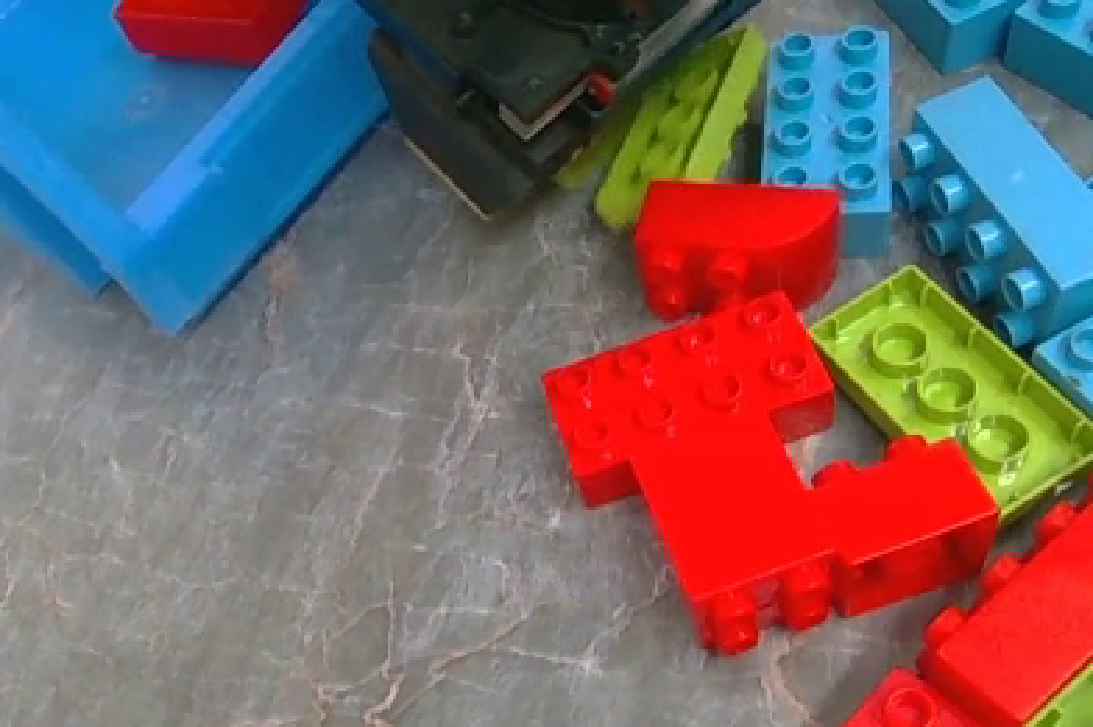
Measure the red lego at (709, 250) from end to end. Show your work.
True span ≈ 4.9 cm
Edges: (637, 250), (837, 250)
Span in pixels = 837 - 637 = 200 px
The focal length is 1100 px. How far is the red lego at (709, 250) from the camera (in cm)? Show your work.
Depth = focal length * true span / span in pixels = 1100 * 4.9 / 200 = 26.9 cm
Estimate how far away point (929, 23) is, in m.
0.306
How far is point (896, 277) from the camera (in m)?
0.267
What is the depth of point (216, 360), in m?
0.341
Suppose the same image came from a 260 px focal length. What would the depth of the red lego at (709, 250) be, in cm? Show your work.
Depth = focal length * true span / span in pixels = 260 * 4.9 / 200 = 6.4 cm
